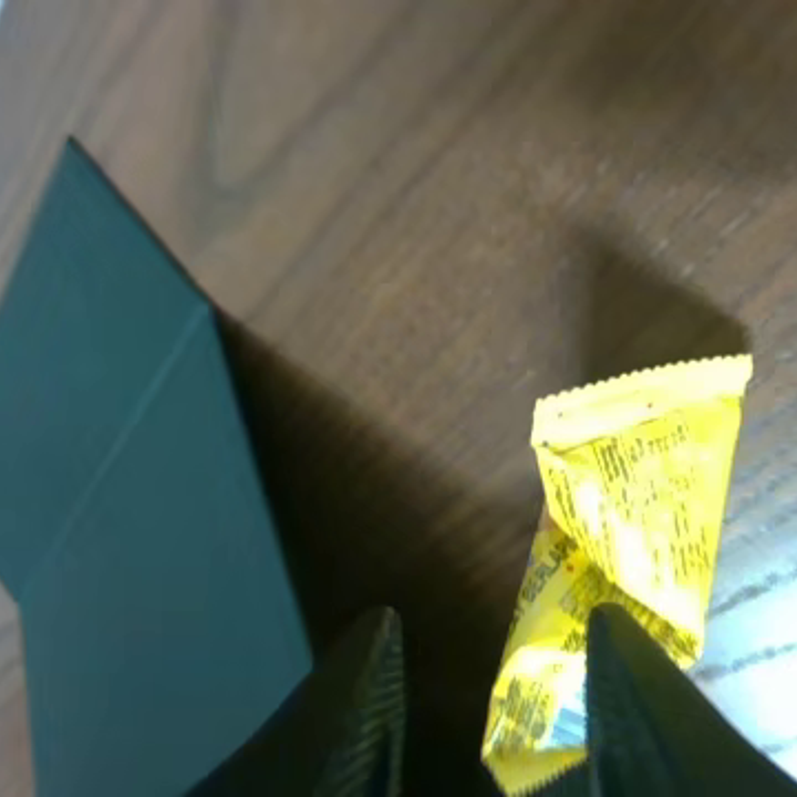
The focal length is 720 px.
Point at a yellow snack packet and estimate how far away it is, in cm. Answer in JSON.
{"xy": [636, 432], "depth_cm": 14.8}
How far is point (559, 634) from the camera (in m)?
0.16
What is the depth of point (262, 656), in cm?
18.2
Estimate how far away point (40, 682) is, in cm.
29.1
